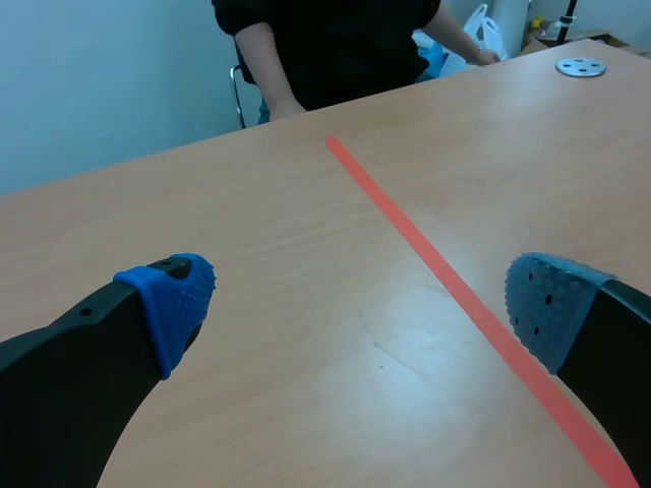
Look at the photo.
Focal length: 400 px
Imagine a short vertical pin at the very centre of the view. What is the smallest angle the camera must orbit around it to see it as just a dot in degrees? 46
